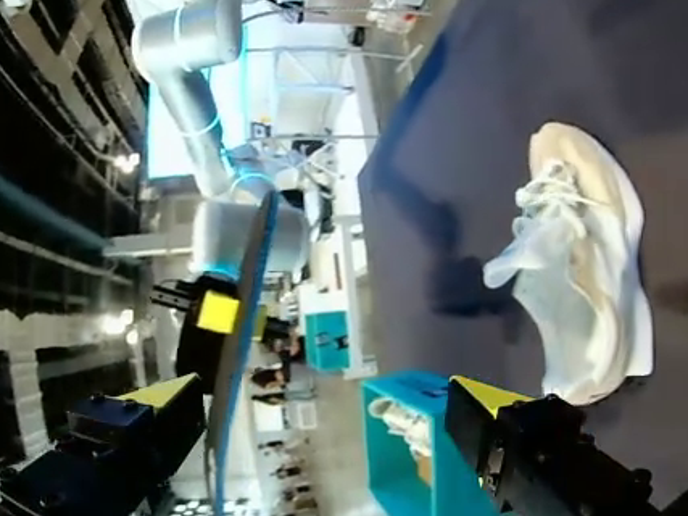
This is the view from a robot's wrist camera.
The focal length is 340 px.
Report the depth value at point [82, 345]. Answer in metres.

5.219 metres

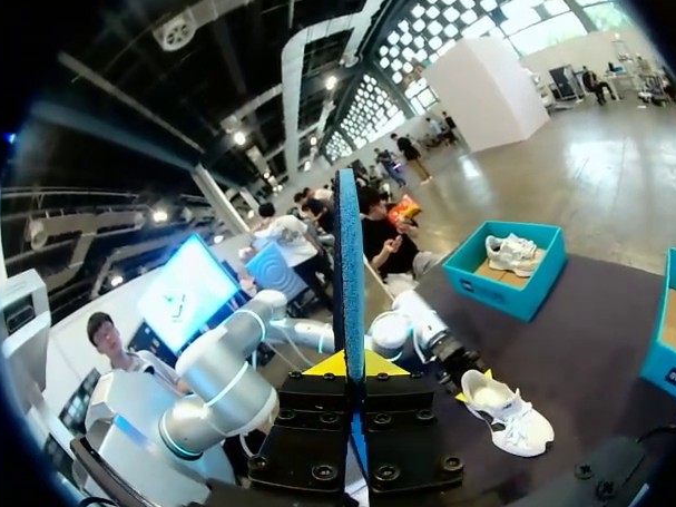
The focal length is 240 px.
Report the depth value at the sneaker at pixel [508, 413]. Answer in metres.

0.296 metres

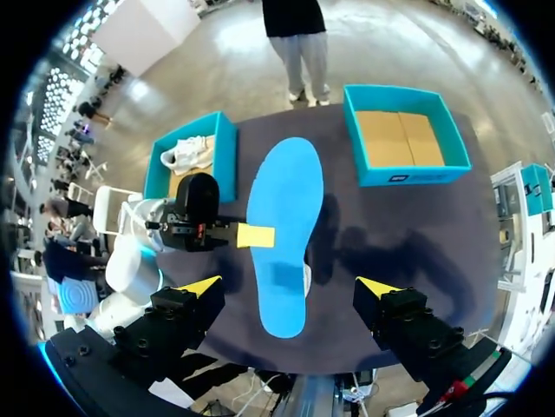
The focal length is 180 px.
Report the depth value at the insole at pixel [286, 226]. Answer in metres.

0.202 metres

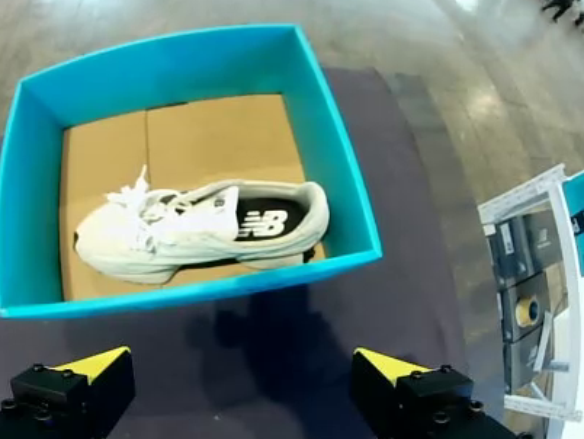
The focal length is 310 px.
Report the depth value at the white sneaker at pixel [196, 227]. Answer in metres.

0.262 metres

